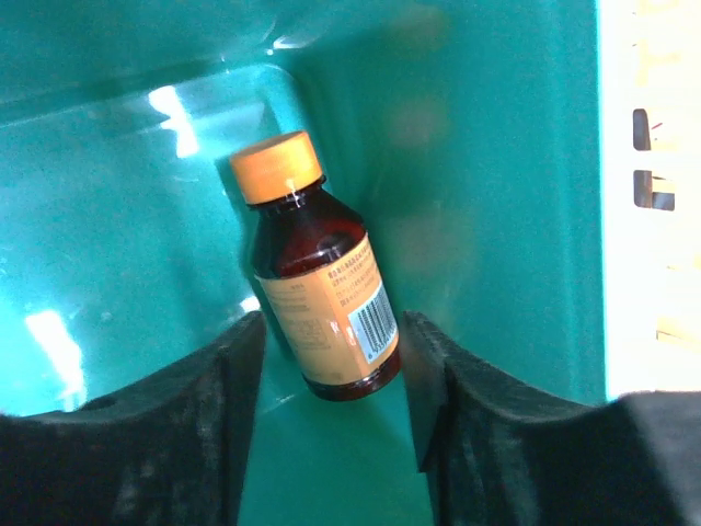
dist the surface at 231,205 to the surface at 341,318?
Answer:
62 mm
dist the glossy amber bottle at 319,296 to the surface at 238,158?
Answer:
54 mm
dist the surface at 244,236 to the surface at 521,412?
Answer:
134 mm
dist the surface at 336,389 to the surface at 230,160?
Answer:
92 mm
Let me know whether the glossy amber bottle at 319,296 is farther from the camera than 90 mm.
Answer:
Yes
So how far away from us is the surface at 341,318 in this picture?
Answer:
151 mm
